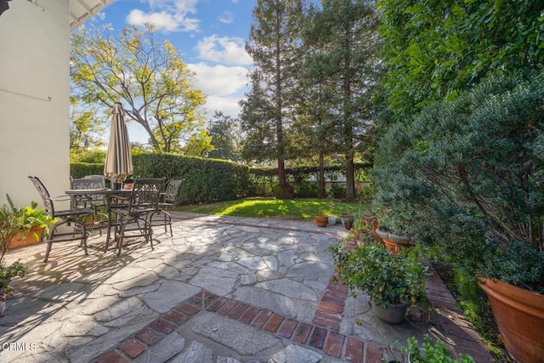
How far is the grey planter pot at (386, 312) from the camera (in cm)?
170.2
